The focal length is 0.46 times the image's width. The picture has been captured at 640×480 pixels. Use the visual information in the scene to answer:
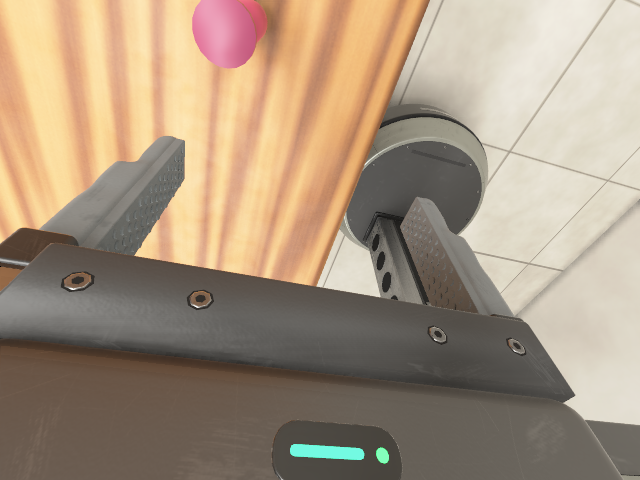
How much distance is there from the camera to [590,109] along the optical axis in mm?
1122

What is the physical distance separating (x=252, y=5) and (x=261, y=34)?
0.053 feet

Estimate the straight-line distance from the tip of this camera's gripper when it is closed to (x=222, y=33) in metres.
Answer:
0.090

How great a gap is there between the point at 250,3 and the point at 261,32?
0.053ft

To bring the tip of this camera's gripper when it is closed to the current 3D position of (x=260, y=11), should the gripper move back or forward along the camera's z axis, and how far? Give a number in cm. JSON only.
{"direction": "forward", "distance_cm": 5.6}

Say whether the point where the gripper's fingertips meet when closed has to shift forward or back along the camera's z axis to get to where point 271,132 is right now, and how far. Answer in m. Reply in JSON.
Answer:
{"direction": "forward", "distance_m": 0.128}

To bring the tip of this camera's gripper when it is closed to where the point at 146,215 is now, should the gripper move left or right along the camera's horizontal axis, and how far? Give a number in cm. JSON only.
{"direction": "left", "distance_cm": 5.2}

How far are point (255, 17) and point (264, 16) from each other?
0.139 ft

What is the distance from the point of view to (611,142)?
120.4 centimetres

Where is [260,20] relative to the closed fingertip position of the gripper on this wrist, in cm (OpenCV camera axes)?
(-3.0, -11.4, 4.5)

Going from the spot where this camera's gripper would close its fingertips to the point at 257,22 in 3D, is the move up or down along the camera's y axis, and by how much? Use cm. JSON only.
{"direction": "up", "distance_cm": 10.4}

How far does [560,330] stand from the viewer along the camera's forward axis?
1603 millimetres

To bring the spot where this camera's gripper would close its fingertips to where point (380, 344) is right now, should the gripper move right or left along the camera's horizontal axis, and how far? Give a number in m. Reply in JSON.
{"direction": "right", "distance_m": 0.020}

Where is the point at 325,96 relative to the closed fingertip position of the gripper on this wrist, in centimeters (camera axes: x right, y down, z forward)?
(1.2, -9.7, 11.1)

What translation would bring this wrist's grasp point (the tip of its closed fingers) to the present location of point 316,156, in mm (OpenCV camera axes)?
(4, -55, 144)

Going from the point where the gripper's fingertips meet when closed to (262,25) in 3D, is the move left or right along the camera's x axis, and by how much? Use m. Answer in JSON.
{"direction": "left", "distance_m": 0.030}

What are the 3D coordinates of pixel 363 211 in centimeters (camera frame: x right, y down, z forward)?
(15.1, -9.9, 106.3)

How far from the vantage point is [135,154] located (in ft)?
0.943

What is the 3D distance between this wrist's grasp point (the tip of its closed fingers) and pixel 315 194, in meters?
0.172

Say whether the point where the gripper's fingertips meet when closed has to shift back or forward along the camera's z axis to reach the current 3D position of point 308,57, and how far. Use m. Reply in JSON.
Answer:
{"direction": "forward", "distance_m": 0.092}
